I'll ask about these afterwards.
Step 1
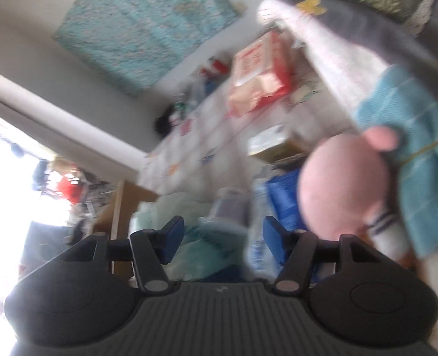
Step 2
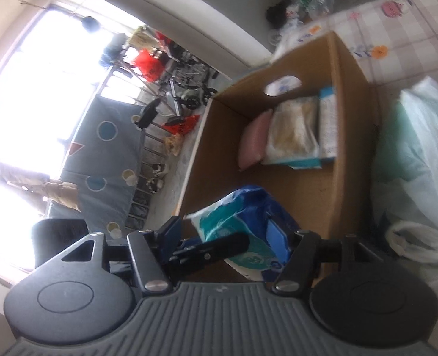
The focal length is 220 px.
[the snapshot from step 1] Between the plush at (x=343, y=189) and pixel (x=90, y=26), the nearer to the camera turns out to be the plush at (x=343, y=189).
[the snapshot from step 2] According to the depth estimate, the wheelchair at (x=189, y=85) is 1818 millimeters from the camera.
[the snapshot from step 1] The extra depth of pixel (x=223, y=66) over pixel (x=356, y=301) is 1638 millimeters.
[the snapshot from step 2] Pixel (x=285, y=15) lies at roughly 1303 millimeters from the camera.
